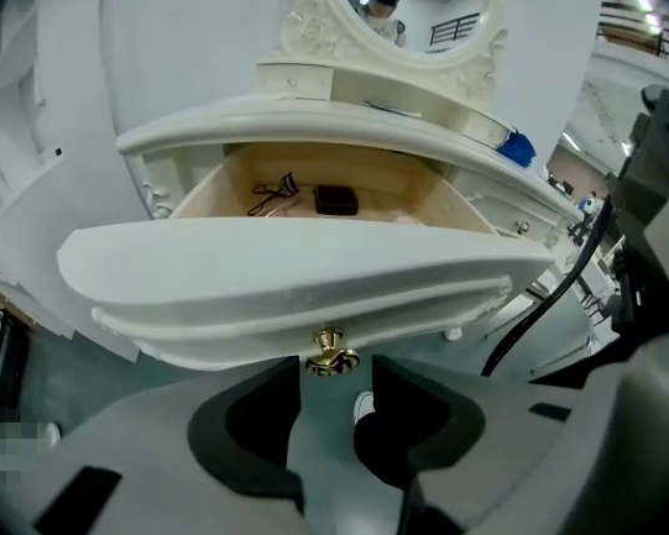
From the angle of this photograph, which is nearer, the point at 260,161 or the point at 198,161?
the point at 198,161

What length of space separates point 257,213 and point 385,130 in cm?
19.7

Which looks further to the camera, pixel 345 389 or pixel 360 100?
pixel 345 389

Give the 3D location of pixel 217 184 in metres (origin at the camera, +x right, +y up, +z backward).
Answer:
(-0.130, 0.092, -0.178)

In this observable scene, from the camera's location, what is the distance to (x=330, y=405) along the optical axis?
2.025 feet

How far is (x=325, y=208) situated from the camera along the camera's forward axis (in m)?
0.27

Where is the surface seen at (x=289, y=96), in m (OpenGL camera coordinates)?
(-0.101, 0.380, -0.325)

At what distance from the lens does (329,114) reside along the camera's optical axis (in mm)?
159

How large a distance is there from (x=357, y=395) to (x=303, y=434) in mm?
254

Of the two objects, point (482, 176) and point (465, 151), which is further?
point (482, 176)

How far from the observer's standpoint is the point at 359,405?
592mm

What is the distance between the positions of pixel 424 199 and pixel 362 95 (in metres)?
0.38

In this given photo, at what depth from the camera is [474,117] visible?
1.171 feet

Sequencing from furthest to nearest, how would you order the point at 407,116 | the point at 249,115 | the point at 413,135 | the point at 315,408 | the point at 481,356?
the point at 481,356, the point at 315,408, the point at 407,116, the point at 413,135, the point at 249,115

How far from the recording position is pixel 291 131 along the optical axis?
0.16 metres

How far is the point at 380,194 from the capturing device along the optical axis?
31.7cm

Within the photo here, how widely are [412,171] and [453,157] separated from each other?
0.09m

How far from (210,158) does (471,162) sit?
0.35 m

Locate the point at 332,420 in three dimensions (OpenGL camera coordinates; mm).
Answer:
(-12, -579, -589)

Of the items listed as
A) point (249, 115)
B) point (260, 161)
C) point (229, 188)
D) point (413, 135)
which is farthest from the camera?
point (260, 161)

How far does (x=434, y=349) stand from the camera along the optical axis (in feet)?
2.58

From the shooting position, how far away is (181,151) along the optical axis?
0.571 feet

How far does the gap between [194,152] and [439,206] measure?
0.34 meters
